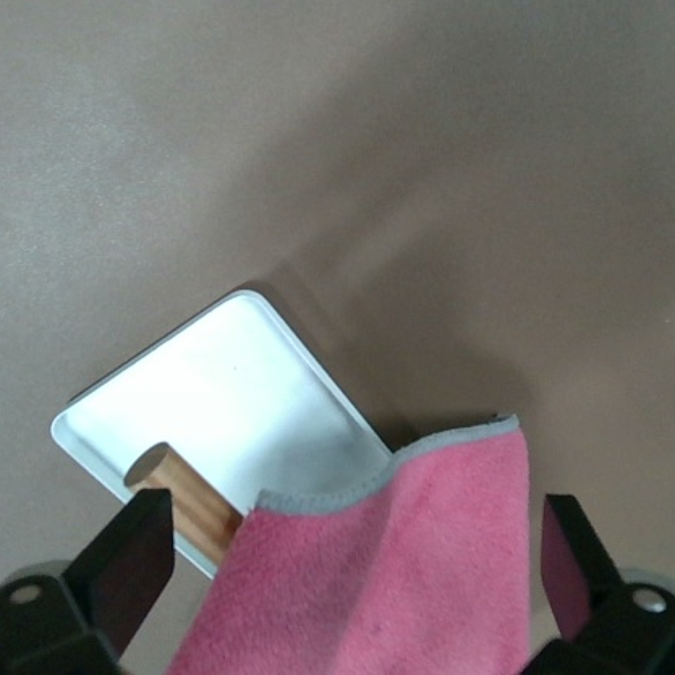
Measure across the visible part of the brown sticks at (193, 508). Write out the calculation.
Physical span ≈ 3.5 cm
Opposite edges: (139, 457), (230, 543)
Span in pixels = √((230 − 139)² + (543 − 457)²) = 125 px
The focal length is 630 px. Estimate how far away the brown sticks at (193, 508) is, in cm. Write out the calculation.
Depth = focal length × physical span / span in pixels = 630 × 3.5 / 125 = 17.6 cm
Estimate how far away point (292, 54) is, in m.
0.228
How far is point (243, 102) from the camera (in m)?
0.231
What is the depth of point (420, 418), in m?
0.294
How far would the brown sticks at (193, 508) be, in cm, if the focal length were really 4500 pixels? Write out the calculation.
Depth = focal length × physical span / span in pixels = 4500 × 3.5 / 125 = 126.0 cm
